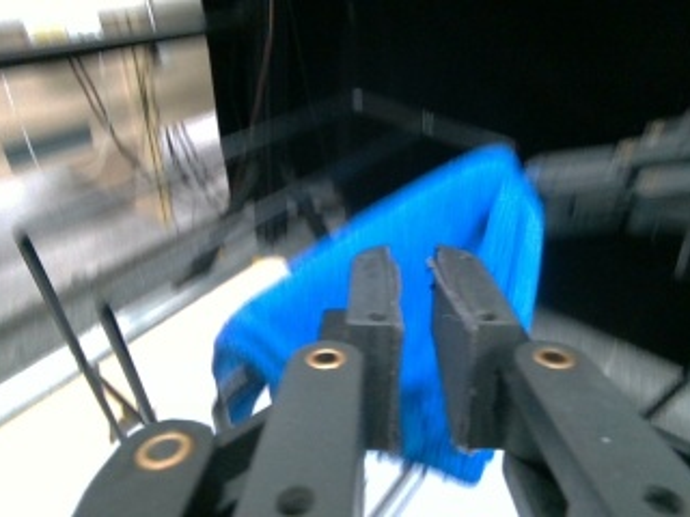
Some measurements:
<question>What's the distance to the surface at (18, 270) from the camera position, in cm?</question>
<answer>Estimated at 139.0 cm.</answer>
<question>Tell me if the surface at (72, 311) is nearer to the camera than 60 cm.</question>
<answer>Nope.</answer>
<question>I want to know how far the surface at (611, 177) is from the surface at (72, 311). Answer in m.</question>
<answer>Close to 1.395 m.</answer>
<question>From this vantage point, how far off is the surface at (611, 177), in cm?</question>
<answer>19.1 cm or so.</answer>
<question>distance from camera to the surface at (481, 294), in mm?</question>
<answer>Maybe 84 mm.</answer>
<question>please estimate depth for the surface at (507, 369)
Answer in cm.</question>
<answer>I'd estimate 7.1 cm.</answer>
